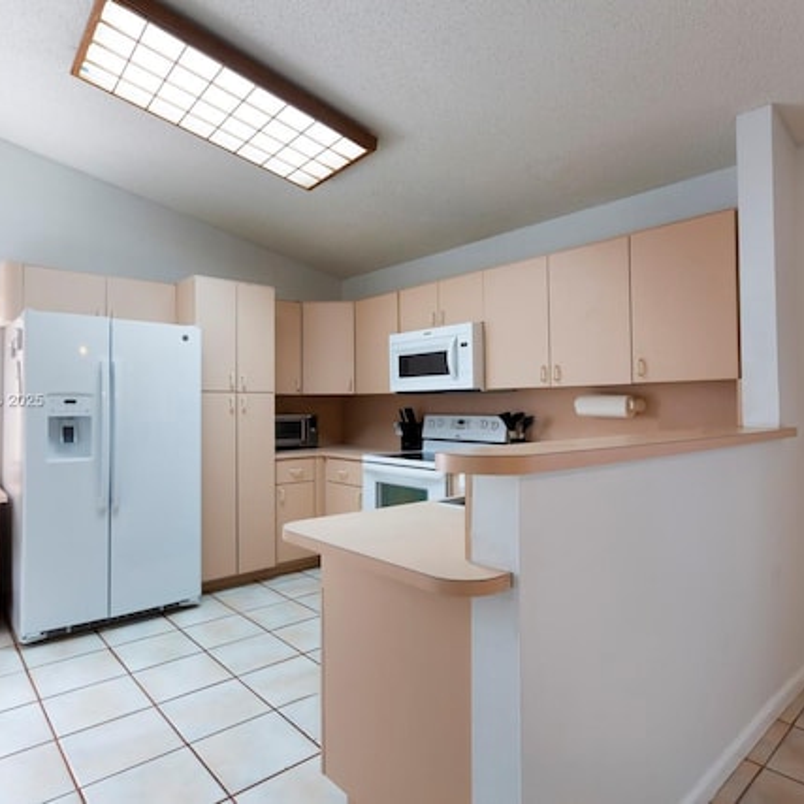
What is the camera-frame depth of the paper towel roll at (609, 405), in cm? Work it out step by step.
Edges: (573, 406), (645, 406)
True size across the line of sight: about 38.0 cm
Apparent size = 645 - 573 = 72 px
Focal length: about 540 px
Distance from the camera = focal length * true size / apparent size = 540 * 38.0 / 72 = 285.0 cm
